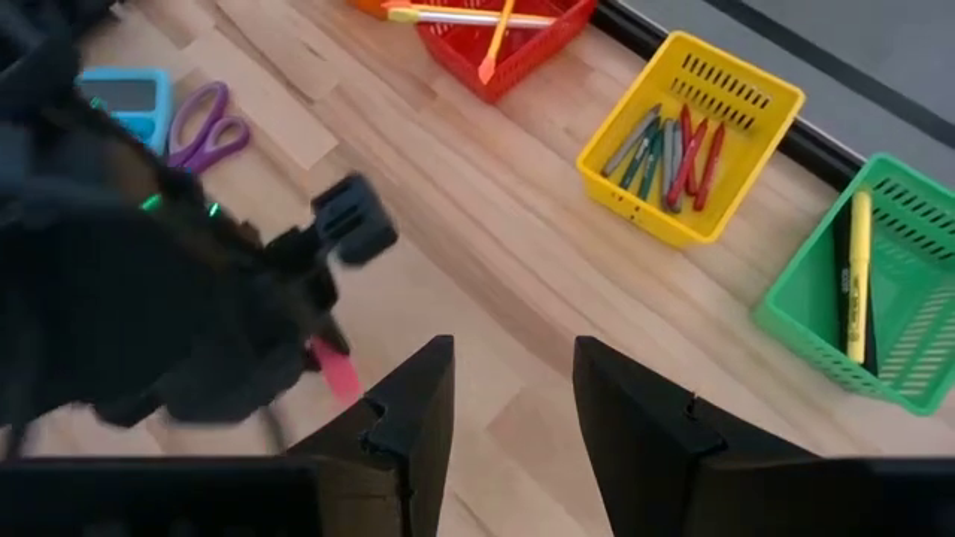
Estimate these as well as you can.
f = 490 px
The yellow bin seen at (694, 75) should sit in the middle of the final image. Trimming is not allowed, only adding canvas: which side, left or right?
Right.
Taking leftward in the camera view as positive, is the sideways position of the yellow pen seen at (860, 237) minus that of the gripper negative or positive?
Negative.
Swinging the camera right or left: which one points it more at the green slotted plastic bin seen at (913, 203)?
Right.
